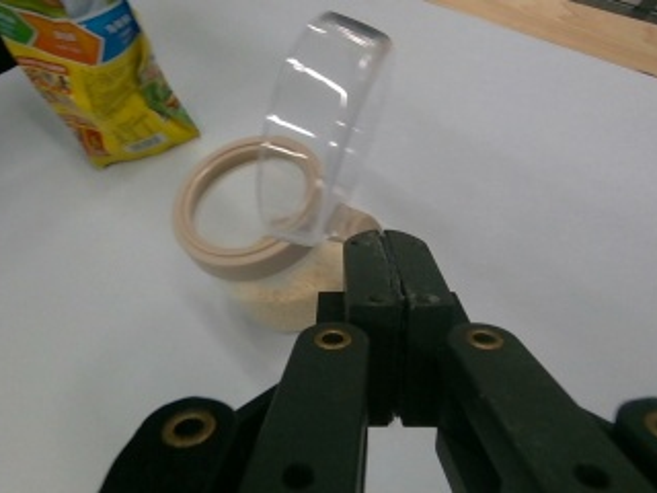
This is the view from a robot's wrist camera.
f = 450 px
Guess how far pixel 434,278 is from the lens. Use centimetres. 8.9 cm.
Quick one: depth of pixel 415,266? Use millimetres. 94 mm.
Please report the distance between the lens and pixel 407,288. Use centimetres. 8.5 cm.
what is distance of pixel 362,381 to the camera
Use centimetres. 6.3 cm.
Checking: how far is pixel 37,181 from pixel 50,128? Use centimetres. 6.8 cm.
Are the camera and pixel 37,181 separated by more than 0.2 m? Yes.
